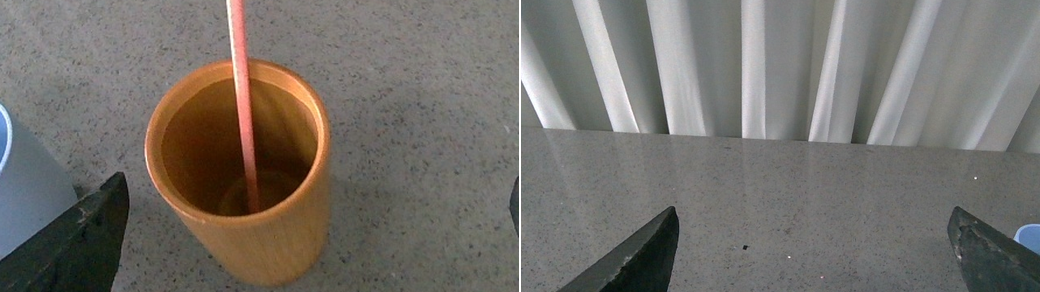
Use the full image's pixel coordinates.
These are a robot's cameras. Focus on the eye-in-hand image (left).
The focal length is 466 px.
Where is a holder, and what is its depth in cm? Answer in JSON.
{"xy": [250, 245], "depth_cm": 20.4}
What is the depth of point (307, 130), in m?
0.233
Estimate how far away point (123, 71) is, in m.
0.398
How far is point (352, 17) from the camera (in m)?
0.404
